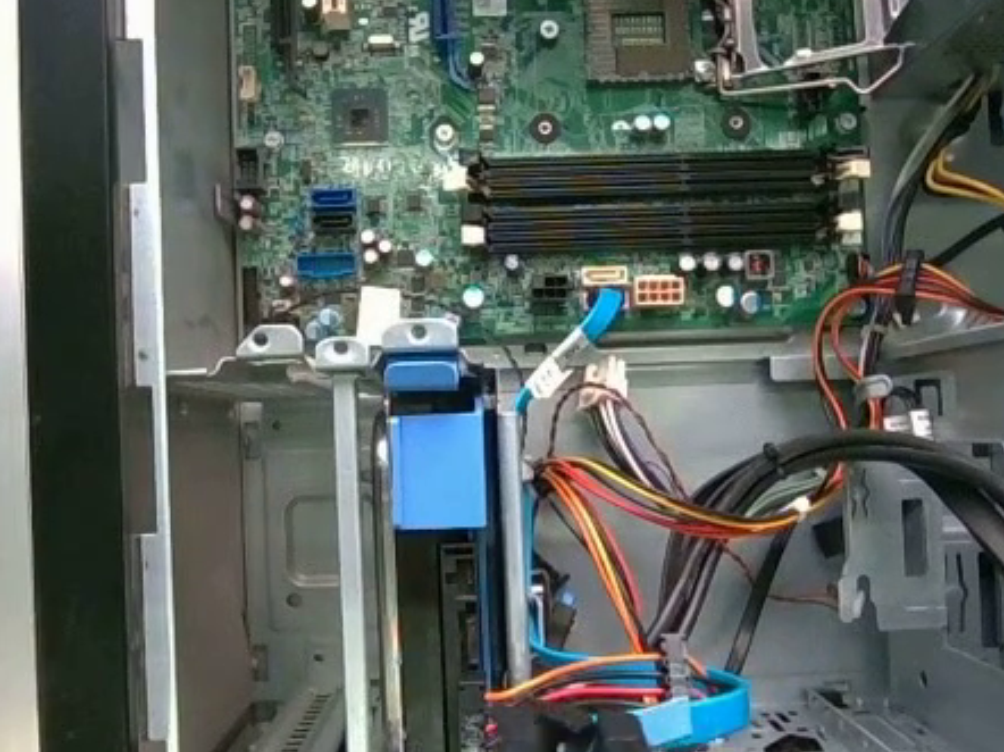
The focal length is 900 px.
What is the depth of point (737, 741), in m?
0.33
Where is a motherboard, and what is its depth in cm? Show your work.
Location: (494, 126)
Edge pixels: (235, 97), (862, 97)
Apparent size = 862 - 235 = 627 px
Real size: about 24.9 cm
Distance = focal length * real size / apparent size = 900 * 24.9 / 627 = 35.7 cm
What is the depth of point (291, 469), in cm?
36.8
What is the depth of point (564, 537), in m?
0.37
